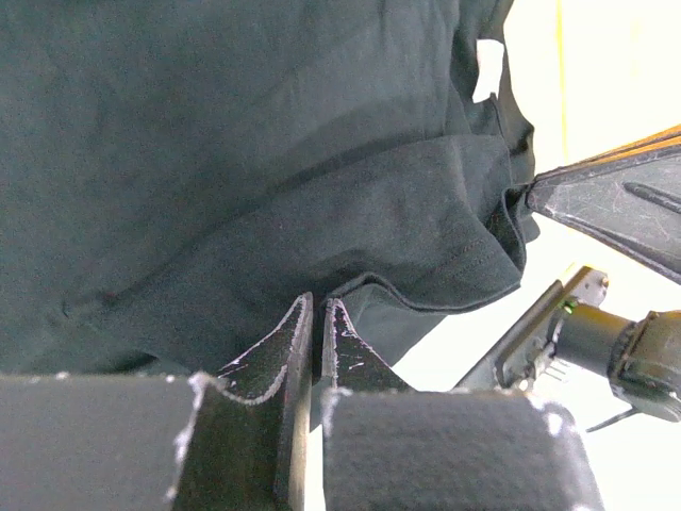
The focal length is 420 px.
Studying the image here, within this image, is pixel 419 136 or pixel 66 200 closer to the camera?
pixel 66 200

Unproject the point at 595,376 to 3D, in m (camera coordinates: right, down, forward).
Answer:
(0.262, 0.121, 0.422)

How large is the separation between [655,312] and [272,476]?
43.0cm

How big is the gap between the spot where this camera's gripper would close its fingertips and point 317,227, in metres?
0.043

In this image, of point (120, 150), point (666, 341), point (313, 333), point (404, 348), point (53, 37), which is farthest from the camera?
point (666, 341)

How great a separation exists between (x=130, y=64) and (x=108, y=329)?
0.103 m

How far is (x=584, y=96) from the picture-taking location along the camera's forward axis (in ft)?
1.178

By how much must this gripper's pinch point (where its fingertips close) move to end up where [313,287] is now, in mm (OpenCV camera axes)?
(-5, -5, 28)

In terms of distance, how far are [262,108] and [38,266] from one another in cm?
11.3

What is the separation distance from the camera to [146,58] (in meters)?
0.159

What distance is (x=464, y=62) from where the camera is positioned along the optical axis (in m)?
0.260

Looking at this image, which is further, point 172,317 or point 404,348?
point 404,348

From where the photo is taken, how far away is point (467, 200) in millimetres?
198

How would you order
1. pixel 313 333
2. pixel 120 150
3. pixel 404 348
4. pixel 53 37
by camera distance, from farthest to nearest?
pixel 404 348
pixel 120 150
pixel 53 37
pixel 313 333

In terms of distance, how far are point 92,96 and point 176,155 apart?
3.6cm

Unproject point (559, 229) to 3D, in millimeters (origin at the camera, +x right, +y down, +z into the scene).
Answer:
(209, -27, 393)

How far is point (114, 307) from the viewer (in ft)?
0.552

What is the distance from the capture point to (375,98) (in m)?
0.228

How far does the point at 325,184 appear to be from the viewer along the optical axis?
0.186 meters

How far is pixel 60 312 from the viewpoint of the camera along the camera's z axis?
16.4 centimetres

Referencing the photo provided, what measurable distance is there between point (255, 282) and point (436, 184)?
0.095 m

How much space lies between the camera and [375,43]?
21.9 cm

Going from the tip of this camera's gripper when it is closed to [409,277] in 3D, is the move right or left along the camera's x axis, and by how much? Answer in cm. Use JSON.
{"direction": "right", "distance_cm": 3.8}

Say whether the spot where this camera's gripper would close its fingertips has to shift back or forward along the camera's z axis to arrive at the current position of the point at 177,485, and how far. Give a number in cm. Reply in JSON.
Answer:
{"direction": "back", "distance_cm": 11.8}

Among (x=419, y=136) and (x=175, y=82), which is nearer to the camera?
(x=175, y=82)

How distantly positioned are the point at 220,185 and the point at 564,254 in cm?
35.7

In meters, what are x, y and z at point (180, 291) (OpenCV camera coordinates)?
(-0.063, 0.013, 0.165)
